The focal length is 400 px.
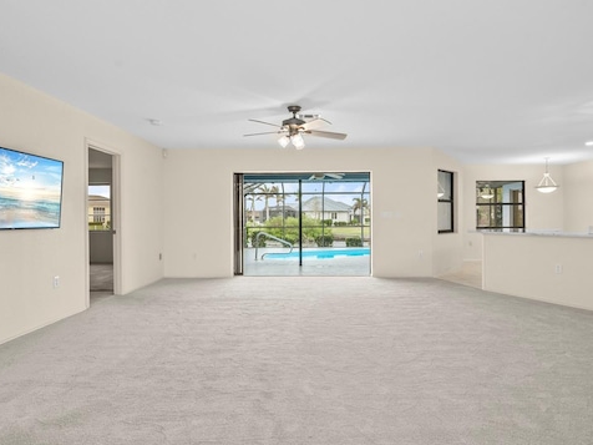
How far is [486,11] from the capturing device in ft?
8.29

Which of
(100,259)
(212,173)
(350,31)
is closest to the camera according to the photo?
(350,31)

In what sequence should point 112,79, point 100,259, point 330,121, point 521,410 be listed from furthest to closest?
point 100,259, point 330,121, point 112,79, point 521,410

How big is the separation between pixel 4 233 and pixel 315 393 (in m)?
3.19

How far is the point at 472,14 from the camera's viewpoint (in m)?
2.56

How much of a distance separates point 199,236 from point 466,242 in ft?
22.0

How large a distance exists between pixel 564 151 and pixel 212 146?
23.0ft

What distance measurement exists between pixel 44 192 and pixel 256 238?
8016 millimetres

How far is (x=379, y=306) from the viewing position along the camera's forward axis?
5.13m

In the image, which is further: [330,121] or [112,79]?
[330,121]

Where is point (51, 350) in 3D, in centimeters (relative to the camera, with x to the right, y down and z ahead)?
(-212, 111, 354)

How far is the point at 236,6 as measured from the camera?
249 centimetres

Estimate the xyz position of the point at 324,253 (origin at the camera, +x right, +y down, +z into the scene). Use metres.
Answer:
(0.89, 0.97, 12.59)

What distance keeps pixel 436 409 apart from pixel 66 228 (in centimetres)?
429

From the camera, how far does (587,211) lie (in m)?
9.37

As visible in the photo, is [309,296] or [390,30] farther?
[309,296]

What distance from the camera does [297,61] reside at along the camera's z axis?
3324 mm

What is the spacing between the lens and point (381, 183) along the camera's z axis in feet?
24.8

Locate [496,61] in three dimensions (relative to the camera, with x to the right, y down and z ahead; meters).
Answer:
(1.71, -1.37, 3.34)

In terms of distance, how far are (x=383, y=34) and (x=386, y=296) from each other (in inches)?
151

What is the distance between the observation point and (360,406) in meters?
2.46

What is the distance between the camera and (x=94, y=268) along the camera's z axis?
9082 millimetres
